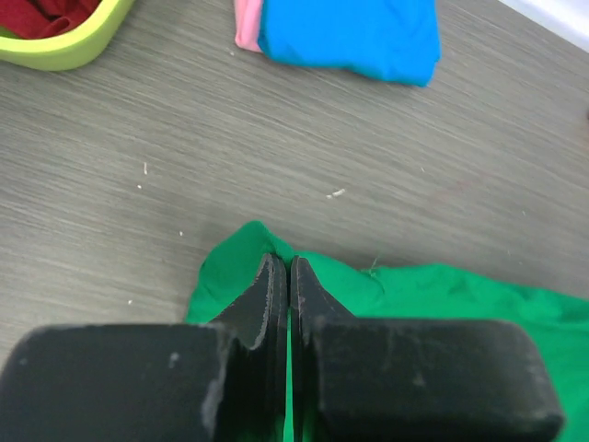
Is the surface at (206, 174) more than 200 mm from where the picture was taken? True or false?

true

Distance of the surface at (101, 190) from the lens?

The camera is 313 mm from the surface at (101, 190).

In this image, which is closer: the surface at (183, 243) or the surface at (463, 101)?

Pretty sure it's the surface at (183, 243).

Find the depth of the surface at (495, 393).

Depth: 30 mm.

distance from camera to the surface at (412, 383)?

Maybe 31 mm.

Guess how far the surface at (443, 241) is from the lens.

It's about 409 mm away.

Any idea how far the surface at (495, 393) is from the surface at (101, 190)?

Close to 341 mm.

